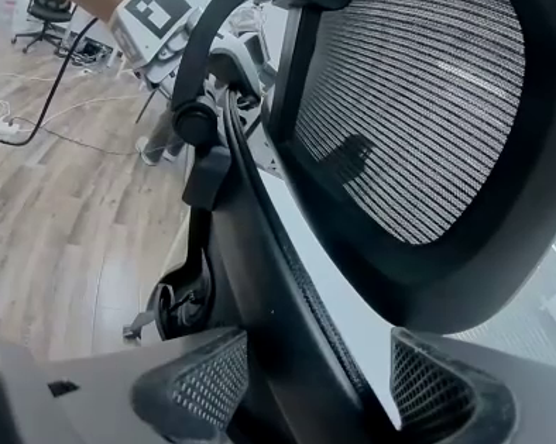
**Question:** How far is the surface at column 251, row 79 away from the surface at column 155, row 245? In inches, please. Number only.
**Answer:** 38.9

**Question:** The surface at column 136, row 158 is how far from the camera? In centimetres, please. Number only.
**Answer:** 128.2

